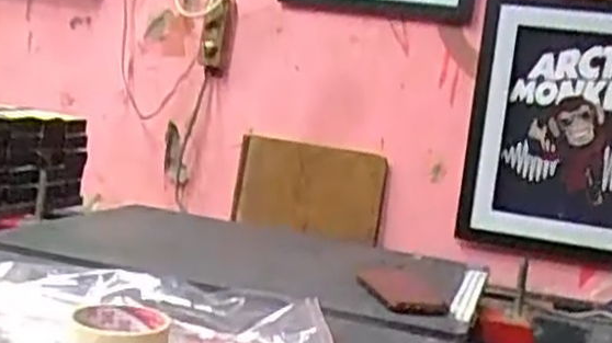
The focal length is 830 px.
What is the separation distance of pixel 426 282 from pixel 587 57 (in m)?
0.645

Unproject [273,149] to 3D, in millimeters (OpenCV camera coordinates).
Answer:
(-69, -47, 1776)

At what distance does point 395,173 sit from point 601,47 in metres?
0.496

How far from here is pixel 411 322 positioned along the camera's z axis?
3.125ft

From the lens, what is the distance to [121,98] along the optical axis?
2109mm

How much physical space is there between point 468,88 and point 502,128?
0.365 feet

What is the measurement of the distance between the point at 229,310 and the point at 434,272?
1.804 ft

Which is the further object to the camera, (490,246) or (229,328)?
(490,246)

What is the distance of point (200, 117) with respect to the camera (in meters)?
1.857

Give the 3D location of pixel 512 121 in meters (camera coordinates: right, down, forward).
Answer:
(0.434, -0.106, 1.720)

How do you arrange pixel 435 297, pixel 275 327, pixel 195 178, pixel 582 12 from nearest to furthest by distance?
pixel 275 327 → pixel 435 297 → pixel 582 12 → pixel 195 178

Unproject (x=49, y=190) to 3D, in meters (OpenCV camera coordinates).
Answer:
(-0.468, 0.034, 1.527)

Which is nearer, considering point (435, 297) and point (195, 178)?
point (435, 297)

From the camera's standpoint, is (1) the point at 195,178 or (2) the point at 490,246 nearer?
(2) the point at 490,246

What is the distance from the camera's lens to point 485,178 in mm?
1725

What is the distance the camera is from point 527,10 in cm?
163.1

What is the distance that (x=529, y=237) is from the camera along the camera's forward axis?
1740mm

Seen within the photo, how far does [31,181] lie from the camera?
147.8cm

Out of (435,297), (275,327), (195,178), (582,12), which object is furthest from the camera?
(195,178)

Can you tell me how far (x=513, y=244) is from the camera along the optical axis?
174.0cm

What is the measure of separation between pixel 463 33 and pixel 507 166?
0.295m

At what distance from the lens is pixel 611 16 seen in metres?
1.611

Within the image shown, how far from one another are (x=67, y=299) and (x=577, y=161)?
3.888 ft
